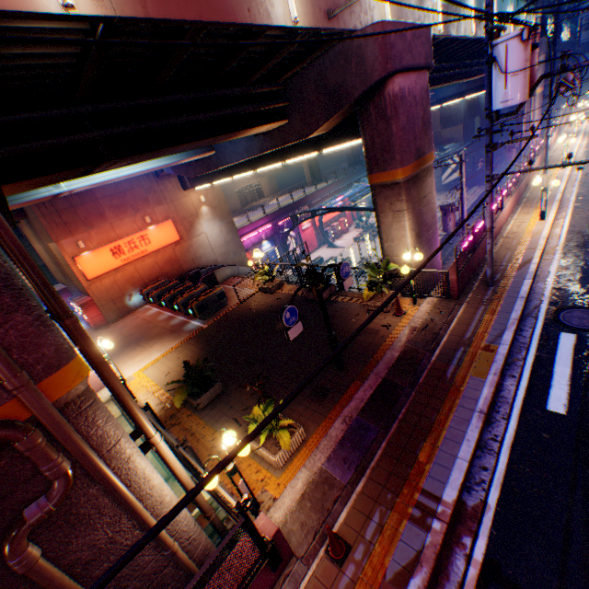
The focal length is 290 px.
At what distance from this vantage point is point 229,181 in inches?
2093

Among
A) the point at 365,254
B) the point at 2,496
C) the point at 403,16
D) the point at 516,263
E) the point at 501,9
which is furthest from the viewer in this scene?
the point at 365,254

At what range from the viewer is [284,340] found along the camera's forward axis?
11969 millimetres

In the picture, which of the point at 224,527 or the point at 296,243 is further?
the point at 296,243

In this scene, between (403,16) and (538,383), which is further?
(403,16)

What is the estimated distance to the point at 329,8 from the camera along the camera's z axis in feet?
26.2

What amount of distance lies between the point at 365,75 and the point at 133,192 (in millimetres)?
16845

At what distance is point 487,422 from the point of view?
708 cm

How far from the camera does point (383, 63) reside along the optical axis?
350 inches

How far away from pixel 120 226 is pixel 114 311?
18.5ft

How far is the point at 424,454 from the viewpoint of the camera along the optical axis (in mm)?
6652

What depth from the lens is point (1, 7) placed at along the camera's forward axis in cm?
373

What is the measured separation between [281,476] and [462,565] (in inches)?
147

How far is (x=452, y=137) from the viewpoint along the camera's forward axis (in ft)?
144

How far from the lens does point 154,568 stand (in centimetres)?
525

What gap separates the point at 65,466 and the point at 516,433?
8.58 metres

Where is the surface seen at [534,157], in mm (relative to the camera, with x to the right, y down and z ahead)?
(18316, -10441, 22500)

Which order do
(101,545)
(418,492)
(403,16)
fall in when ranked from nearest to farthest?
(101,545), (418,492), (403,16)

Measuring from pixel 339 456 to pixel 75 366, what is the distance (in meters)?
5.79

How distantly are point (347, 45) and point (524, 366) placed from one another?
10835mm

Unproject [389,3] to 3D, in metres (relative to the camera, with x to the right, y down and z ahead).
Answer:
(1.63, -4.99, 5.05)

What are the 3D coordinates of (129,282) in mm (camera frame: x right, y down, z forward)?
(-11333, -852, 20203)

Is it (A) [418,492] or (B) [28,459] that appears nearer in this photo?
(B) [28,459]
